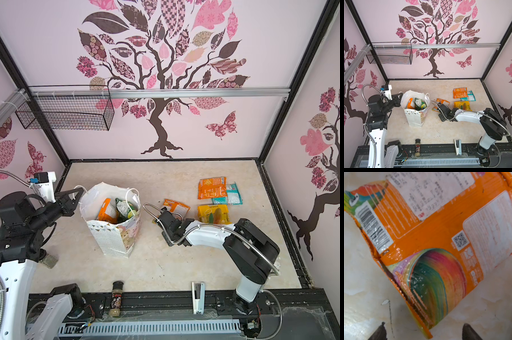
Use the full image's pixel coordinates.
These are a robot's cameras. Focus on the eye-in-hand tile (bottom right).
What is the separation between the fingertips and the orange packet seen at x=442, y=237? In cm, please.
7.1

